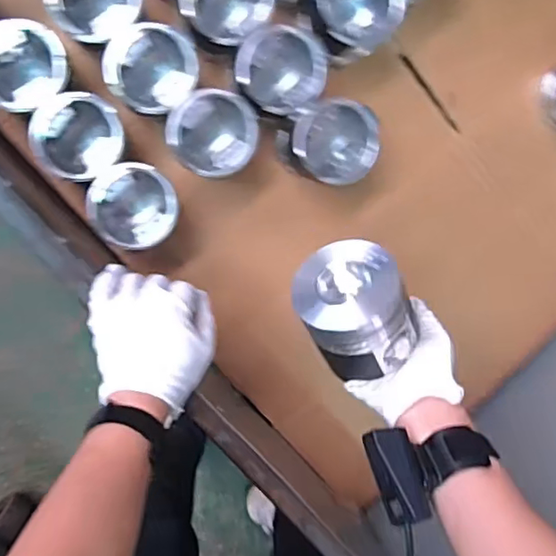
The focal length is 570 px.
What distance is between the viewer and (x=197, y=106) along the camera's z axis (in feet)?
2.10

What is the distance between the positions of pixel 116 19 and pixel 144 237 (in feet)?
0.80

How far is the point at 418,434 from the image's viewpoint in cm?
51.0

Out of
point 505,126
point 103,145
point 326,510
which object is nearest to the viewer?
point 103,145

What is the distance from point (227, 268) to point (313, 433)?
257 mm

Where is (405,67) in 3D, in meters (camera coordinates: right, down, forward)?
(0.168, -0.284, 0.770)

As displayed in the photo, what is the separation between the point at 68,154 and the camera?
2.108 feet

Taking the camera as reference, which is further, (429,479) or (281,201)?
(281,201)

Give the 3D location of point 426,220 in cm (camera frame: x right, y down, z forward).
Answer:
(20.3, -8.3, 82.6)

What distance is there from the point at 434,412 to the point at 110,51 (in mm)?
487

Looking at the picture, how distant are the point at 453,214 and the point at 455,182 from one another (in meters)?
0.04

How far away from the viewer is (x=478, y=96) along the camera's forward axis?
2.642 feet

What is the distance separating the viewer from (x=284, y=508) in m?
0.58

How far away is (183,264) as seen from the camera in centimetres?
75.9

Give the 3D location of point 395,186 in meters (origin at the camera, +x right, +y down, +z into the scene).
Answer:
(0.159, -0.129, 0.812)

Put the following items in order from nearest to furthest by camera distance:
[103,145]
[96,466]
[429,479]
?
[96,466]
[429,479]
[103,145]

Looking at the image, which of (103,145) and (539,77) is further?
(539,77)

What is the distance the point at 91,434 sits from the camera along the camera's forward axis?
43.5cm

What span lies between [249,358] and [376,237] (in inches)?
9.70

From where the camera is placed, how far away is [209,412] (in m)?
0.55

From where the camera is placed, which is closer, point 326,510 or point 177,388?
point 177,388

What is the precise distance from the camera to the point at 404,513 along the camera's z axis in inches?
18.17

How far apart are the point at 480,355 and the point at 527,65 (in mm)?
401
